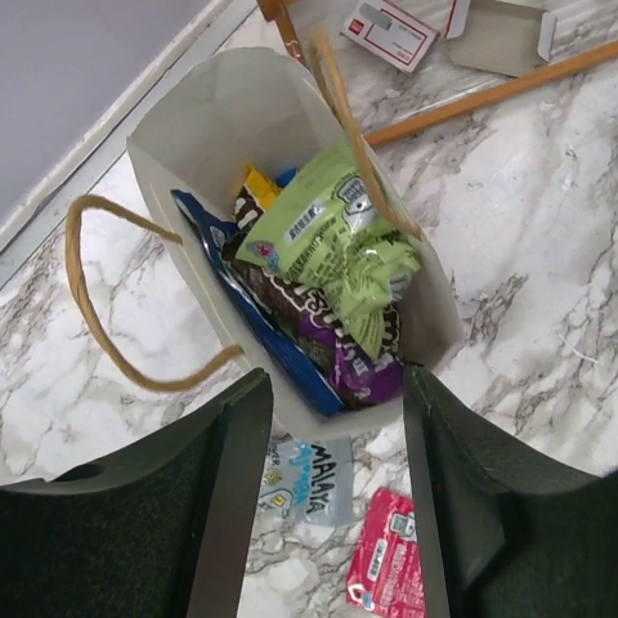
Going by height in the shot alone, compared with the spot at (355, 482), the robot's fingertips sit higher.
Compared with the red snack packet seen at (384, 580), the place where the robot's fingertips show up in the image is higher.
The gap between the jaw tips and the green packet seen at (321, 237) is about 11 centimetres.
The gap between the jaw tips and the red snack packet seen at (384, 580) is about 29 centimetres.
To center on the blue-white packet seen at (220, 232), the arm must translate left.
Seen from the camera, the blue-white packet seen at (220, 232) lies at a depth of 29 centimetres.
